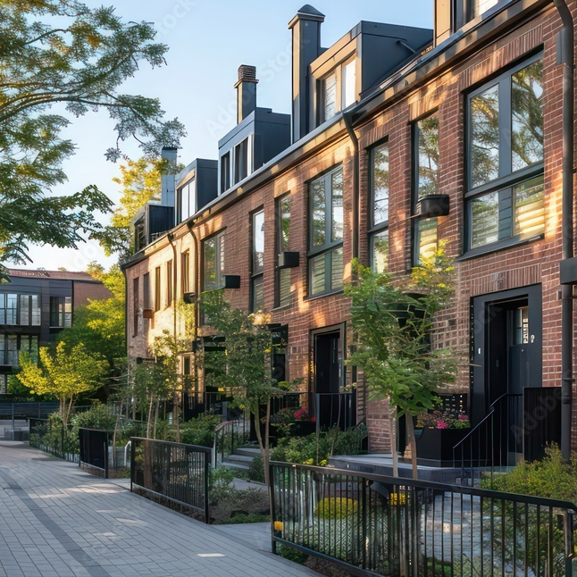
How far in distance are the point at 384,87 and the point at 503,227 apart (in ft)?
14.3

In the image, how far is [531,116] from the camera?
12713 millimetres

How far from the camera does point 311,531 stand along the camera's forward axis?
9.15 metres

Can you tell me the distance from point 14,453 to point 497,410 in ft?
64.0

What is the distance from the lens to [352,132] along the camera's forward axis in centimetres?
1784

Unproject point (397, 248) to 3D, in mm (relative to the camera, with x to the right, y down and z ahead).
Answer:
(1813, -664, 16182)

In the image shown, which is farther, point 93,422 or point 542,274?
point 93,422

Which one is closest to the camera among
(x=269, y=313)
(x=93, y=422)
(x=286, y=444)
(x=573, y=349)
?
(x=573, y=349)

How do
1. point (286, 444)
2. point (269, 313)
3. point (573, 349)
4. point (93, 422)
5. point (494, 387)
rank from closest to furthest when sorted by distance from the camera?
point (573, 349), point (494, 387), point (286, 444), point (269, 313), point (93, 422)

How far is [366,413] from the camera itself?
676 inches

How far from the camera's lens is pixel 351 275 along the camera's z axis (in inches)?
690

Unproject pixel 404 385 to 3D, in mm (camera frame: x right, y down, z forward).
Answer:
(1214, 1014, 10231)

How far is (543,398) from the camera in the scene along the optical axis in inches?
457

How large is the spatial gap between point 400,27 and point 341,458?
28.7 feet

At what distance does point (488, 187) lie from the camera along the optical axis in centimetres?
1362

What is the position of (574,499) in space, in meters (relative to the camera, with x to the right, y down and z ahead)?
(2.26, 1.66, 7.67)

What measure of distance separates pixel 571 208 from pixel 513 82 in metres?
2.48

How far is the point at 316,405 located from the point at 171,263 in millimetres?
16578

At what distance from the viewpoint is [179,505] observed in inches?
544

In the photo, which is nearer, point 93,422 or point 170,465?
point 170,465

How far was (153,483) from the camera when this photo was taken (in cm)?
1515

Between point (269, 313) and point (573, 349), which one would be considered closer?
point (573, 349)

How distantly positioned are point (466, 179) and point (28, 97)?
9.27 meters
